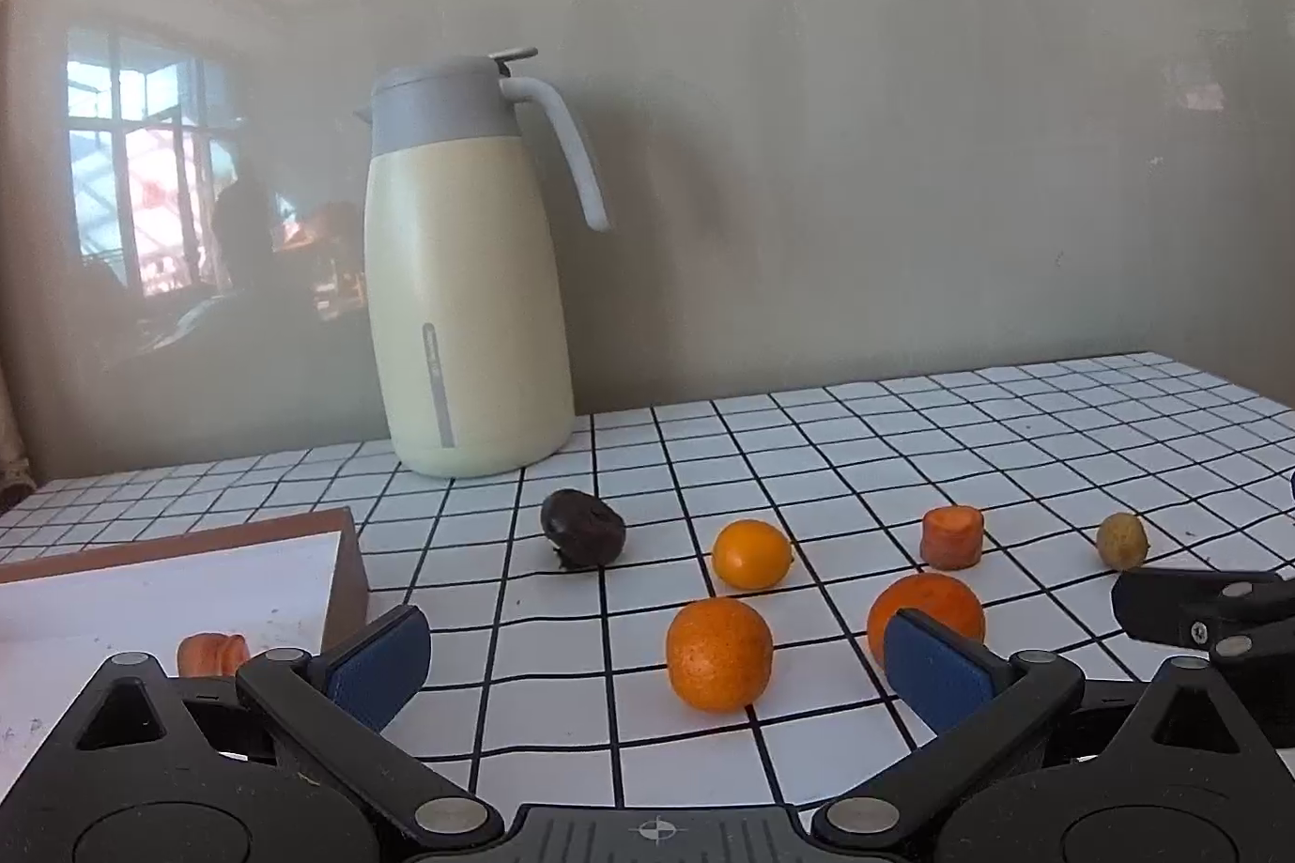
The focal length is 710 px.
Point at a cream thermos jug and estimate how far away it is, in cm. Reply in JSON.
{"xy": [465, 275], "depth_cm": 41.2}
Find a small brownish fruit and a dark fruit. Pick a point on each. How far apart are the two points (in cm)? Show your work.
Small brownish fruit: at (1123, 539), depth ≈ 26.3 cm
Dark fruit: at (580, 530), depth ≈ 32.0 cm
Difference across the image ≈ 24.3 cm
Depth difference = 32.0 - 26.3 = 5.7 cm
Straight-line distance = √(difference across the image² + depth difference²) = √(24.3² + 5.7²) = 25.0 cm
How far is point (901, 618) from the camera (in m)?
0.135
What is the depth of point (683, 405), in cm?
56.0
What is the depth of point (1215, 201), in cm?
58.1
